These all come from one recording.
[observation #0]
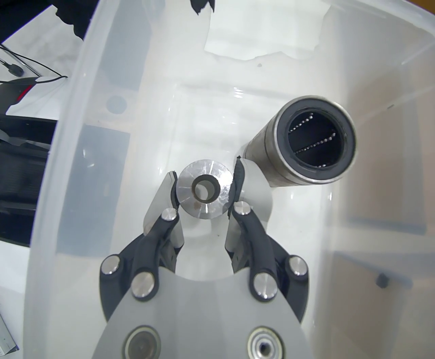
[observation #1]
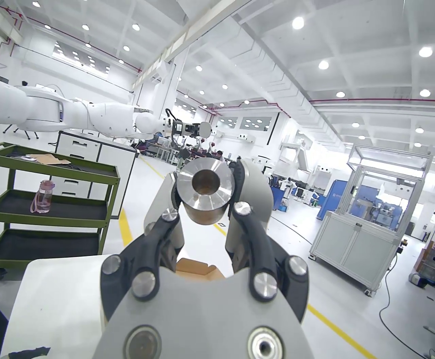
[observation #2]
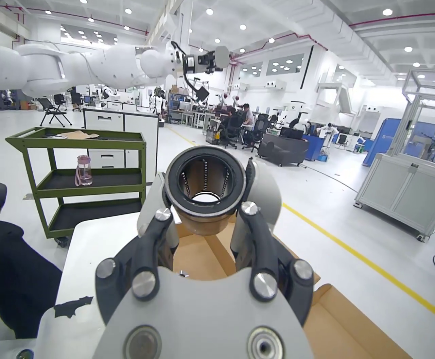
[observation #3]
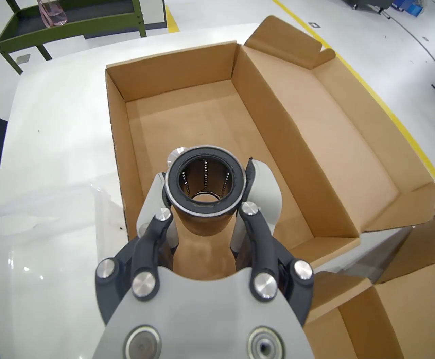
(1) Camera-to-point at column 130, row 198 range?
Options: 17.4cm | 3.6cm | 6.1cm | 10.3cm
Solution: 17.4cm
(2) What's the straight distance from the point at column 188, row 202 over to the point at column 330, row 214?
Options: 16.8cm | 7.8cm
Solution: 16.8cm
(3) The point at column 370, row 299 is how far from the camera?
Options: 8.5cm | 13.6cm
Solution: 13.6cm
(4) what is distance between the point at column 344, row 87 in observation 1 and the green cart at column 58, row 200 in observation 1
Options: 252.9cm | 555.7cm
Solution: 555.7cm
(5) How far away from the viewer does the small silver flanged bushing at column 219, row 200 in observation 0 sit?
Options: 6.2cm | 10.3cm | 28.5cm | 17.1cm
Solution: 10.3cm
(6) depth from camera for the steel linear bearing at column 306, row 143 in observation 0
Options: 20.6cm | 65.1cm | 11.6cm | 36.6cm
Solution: 11.6cm
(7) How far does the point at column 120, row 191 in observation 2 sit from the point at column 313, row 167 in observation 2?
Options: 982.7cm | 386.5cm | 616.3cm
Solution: 386.5cm
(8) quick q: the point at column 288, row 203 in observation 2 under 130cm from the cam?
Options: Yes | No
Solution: No
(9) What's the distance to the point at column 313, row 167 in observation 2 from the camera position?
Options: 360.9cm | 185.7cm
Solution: 360.9cm
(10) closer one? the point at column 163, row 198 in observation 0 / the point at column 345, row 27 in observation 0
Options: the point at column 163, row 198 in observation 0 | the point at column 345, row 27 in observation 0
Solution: the point at column 163, row 198 in observation 0
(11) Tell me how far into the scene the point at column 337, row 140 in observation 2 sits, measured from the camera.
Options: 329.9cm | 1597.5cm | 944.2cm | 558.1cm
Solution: 558.1cm
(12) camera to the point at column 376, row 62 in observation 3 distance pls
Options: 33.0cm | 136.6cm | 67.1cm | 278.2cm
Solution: 136.6cm
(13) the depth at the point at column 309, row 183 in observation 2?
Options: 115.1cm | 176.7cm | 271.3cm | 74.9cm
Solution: 271.3cm
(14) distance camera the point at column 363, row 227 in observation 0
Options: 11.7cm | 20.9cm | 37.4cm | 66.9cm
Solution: 11.7cm
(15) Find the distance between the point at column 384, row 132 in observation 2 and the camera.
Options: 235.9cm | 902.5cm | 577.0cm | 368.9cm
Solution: 368.9cm
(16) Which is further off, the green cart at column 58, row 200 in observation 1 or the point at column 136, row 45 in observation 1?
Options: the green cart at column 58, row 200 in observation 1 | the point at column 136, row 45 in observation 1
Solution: the point at column 136, row 45 in observation 1
